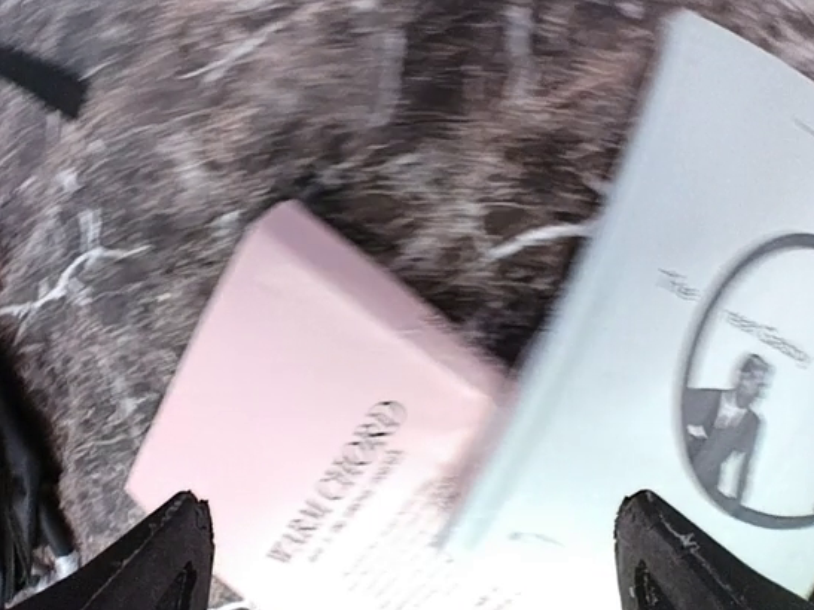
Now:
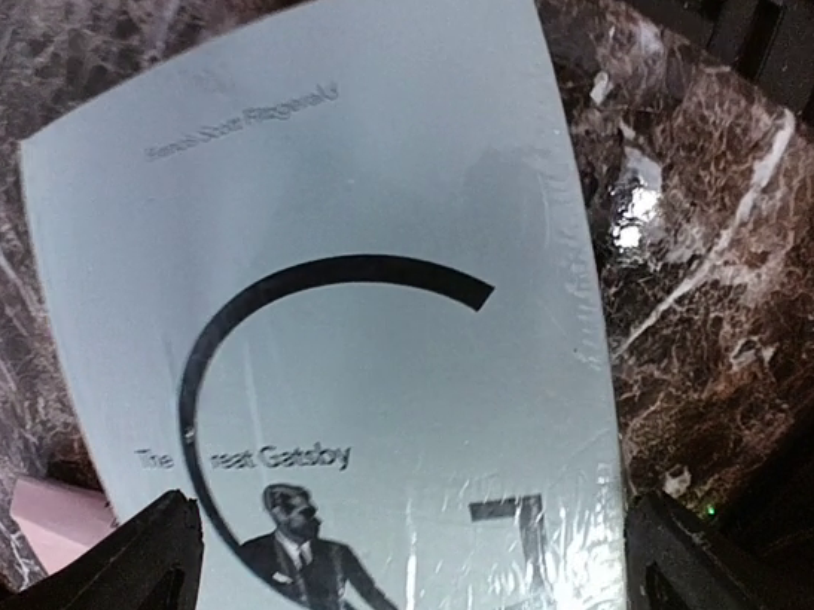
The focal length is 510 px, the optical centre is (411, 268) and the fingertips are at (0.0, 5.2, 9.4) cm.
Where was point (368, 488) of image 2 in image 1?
[800, 391]
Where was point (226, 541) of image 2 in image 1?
[679, 380]
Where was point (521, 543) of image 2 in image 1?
out of view
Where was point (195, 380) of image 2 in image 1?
[758, 253]
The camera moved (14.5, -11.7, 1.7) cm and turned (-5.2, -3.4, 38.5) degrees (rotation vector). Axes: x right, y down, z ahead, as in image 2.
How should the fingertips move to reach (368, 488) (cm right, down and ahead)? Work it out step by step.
Match in image 1: (800, 391)
Lens distortion: too large to triangulate
Depth ~ 11.1 cm
Right of the camera ~ -1.0 cm
Down from the camera ~ 5.1 cm
Offset = (right, down, depth) - fingertips = (-1.0, 5.1, 11.1) - (0.0, 5.2, 9.4) = (-1.0, -0.1, 1.7) cm
Is that point where the fingertips would close? no
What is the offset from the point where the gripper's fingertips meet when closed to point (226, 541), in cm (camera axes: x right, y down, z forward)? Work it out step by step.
Match in image 1: (679, 380)
Lens distortion: too large to triangulate
Depth ~ 12.3 cm
Right of the camera ~ -5.2 cm
Down from the camera ~ 7.7 cm
Offset = (right, down, depth) - fingertips = (-5.2, 7.7, 12.3) - (0.0, 5.2, 9.4) = (-5.2, 2.5, 2.9) cm
Is that point where the fingertips would close? no
